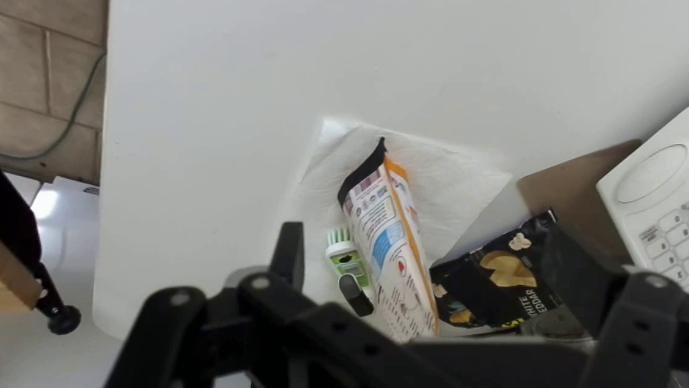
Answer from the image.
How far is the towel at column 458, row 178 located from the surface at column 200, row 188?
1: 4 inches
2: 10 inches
2

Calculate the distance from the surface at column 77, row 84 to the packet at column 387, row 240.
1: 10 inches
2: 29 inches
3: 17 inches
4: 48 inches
4

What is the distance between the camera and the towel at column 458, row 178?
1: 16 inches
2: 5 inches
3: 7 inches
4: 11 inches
1

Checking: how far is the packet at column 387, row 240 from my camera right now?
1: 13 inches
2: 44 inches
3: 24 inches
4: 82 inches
1

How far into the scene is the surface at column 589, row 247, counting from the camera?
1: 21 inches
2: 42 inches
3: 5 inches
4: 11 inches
3

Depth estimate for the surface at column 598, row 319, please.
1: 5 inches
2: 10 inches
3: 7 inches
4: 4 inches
1

